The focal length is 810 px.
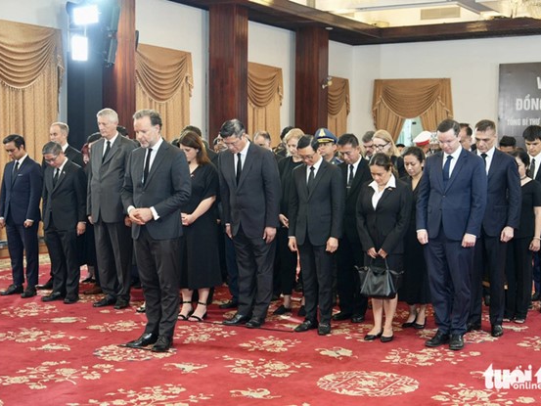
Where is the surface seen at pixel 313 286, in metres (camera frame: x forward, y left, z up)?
(6.05, -0.32, -0.62)

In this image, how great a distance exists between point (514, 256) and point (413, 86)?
10.8 metres

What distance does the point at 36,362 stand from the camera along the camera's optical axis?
16.8ft

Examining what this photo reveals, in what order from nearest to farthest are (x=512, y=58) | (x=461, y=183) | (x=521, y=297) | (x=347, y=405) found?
(x=347, y=405), (x=461, y=183), (x=521, y=297), (x=512, y=58)

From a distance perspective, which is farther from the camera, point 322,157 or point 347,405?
point 322,157

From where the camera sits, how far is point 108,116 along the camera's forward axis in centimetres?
680

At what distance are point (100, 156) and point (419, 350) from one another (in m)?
3.14

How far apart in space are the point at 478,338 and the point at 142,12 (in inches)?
311

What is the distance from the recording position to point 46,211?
7.21 meters

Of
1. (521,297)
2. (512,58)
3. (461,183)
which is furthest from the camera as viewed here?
(512,58)

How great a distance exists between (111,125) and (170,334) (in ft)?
7.07

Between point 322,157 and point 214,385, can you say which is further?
point 322,157

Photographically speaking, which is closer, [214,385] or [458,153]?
[214,385]

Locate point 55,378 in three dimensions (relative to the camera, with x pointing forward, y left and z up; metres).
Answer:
(4.78, 1.26, -1.02)

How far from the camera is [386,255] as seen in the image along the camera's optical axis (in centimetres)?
568

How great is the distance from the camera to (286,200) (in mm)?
6831

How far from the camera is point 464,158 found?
214 inches

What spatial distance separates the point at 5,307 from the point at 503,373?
4157mm

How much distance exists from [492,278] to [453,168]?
98 cm

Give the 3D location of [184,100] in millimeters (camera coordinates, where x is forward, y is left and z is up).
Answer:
(12590, 1330, 1587)

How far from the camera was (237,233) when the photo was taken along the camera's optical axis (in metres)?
6.18

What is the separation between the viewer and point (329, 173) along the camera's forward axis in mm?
5862

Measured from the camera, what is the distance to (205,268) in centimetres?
642
